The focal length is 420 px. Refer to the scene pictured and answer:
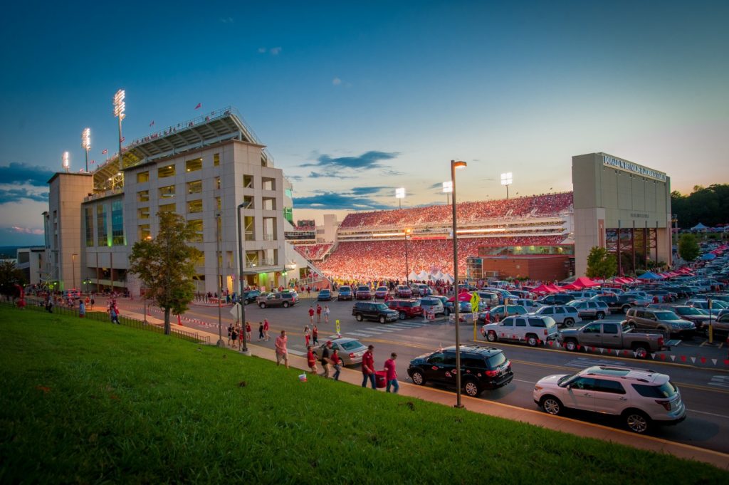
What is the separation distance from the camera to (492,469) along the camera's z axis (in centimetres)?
718

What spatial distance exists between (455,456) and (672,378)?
45.0 feet

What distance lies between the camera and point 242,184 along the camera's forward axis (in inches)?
2120

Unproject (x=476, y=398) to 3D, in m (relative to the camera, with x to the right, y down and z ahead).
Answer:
(3.98, 5.54, 14.92)

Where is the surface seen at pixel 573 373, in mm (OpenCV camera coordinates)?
(8668, 5434, 17422)

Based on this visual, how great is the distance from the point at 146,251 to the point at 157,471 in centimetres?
2536

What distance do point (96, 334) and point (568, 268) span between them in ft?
208

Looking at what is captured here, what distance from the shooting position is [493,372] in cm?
1487

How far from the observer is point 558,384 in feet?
42.7

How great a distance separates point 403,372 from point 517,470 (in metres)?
11.6

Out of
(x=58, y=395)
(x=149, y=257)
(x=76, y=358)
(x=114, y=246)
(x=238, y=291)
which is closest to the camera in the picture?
(x=58, y=395)

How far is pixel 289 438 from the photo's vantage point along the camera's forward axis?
7691mm

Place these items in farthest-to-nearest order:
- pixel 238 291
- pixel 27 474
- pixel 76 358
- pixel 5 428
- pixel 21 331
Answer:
pixel 238 291
pixel 21 331
pixel 76 358
pixel 5 428
pixel 27 474

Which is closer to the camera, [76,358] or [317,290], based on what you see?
[76,358]

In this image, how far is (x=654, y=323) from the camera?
2422cm

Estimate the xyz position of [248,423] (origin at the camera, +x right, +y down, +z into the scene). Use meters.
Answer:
(-2.32, 3.60, 8.37)

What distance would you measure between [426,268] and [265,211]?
3547 centimetres

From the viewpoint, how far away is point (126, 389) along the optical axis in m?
9.91

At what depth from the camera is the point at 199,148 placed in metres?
56.8

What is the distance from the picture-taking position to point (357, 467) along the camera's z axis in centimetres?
675

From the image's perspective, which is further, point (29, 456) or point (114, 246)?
point (114, 246)

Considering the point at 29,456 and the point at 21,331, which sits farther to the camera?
the point at 21,331

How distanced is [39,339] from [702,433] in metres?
22.1
